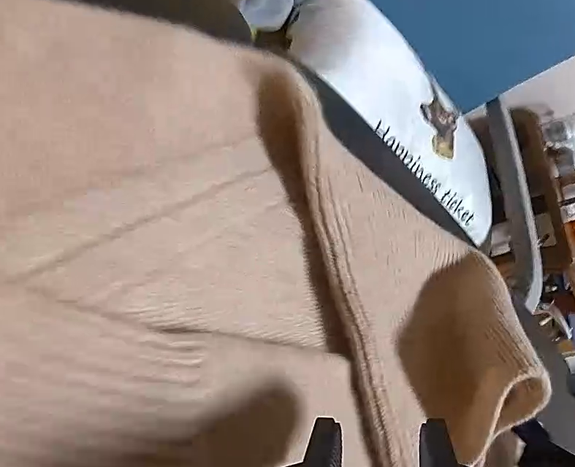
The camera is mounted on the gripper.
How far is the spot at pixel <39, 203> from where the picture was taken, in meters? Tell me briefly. The camera sees the spot at pixel <39, 203> at a depth of 0.095 m.
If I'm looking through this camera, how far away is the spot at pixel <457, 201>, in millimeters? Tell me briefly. The range from the camera to the spot at pixel <457, 201> is 642 mm.
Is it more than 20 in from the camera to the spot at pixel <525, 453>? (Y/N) N
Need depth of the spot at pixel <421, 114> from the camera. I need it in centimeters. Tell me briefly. In this image, the depth of the spot at pixel <421, 114> is roughly 58.1 cm.
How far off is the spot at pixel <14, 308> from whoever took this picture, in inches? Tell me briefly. The spot at pixel <14, 308> is at a depth of 3.3 in.
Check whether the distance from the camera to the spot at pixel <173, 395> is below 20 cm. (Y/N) Y
